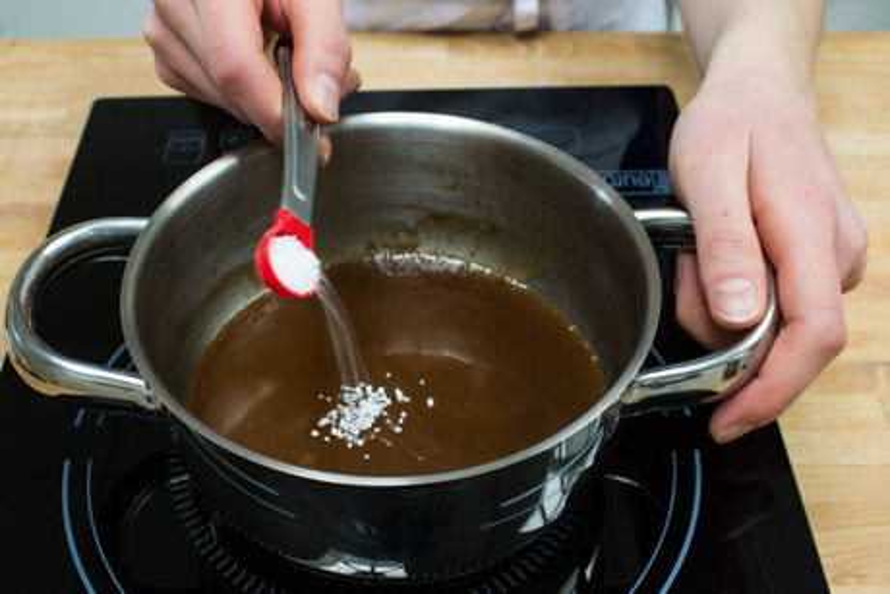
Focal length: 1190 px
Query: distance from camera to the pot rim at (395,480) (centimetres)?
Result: 38.8 centimetres.
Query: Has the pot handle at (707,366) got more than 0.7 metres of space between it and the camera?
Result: No.
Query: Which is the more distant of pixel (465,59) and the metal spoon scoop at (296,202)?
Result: Pixel (465,59).
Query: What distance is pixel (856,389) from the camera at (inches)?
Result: 21.0 inches.
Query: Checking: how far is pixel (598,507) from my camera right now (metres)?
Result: 0.485 metres.
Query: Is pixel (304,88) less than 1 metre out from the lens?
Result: Yes.
